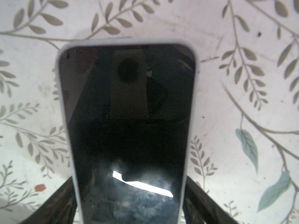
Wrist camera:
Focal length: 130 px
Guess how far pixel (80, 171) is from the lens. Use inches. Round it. 3 inches
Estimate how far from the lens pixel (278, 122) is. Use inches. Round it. 4 inches
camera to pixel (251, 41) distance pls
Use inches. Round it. 3 inches
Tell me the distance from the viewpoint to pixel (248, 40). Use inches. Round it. 3 inches
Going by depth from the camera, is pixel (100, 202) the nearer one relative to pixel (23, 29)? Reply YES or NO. NO
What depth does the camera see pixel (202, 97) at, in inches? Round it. 3 inches
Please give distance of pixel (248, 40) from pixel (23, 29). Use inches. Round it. 5 inches
